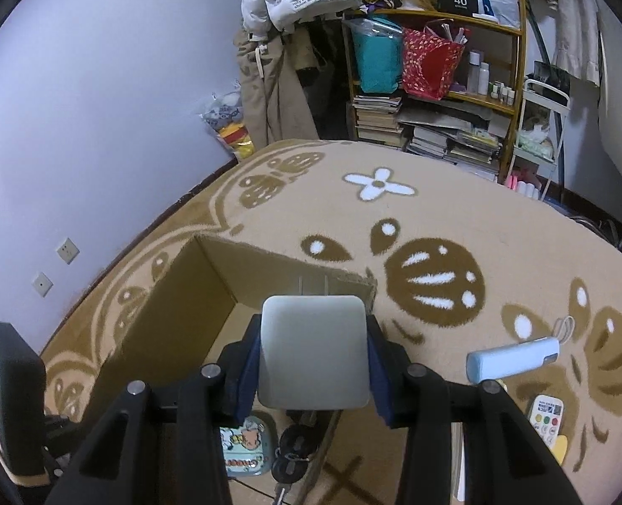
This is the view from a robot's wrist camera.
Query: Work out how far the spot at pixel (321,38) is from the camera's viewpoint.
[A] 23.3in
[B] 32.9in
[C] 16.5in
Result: [B]
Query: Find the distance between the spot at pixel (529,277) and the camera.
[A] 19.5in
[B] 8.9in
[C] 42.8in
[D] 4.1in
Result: [B]
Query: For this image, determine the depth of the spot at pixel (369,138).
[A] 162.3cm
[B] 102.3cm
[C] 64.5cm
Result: [B]
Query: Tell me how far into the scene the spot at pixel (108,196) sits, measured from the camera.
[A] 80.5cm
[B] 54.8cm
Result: [A]
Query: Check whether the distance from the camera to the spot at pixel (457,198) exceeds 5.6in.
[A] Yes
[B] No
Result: [A]
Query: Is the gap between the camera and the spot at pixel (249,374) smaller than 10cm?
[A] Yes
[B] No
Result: [A]
